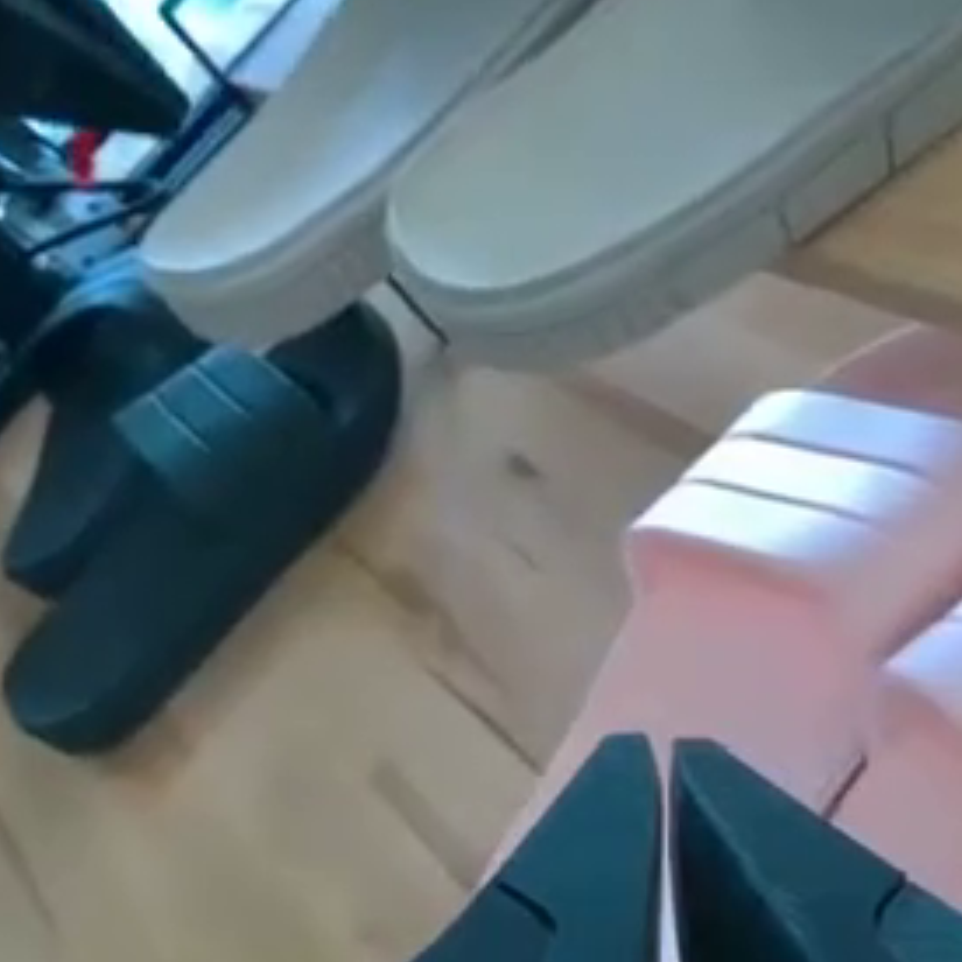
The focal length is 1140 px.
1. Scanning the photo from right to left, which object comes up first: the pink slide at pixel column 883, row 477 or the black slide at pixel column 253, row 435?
the pink slide
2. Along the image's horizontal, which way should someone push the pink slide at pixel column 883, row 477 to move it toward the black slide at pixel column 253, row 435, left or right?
left
